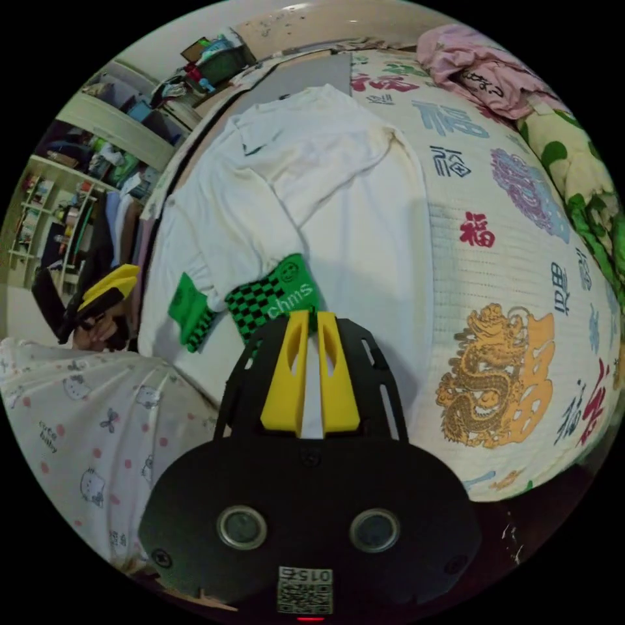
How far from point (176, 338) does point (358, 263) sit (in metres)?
0.43

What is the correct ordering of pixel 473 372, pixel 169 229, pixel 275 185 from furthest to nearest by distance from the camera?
pixel 169 229 → pixel 275 185 → pixel 473 372

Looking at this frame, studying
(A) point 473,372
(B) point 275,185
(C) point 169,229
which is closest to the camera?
(A) point 473,372

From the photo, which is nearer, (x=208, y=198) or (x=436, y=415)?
(x=436, y=415)

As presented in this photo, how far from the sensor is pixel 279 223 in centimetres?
27.8

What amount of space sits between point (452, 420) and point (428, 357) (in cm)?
11.4

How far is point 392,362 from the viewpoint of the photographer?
9.56 inches

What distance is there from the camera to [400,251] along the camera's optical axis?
0.784ft

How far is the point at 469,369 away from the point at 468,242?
19.4cm

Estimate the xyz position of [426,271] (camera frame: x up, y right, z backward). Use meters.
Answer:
(0.070, 0.163, -0.232)

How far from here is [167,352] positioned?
15.29 inches

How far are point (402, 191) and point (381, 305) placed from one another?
0.20m

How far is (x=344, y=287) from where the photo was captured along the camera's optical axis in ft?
0.82

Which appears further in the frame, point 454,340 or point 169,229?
point 169,229

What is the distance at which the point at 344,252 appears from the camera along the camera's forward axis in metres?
0.25

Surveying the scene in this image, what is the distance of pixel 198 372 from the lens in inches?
13.45

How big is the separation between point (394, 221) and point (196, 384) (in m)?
0.49

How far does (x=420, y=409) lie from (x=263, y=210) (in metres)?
0.42

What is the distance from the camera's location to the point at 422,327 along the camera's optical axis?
0.23 m

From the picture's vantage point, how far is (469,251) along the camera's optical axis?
214mm

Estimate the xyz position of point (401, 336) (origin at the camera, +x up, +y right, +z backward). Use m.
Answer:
(-0.022, 0.122, -0.240)

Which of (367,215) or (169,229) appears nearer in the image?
(367,215)

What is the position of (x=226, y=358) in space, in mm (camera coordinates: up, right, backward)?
(-69, -160, -313)
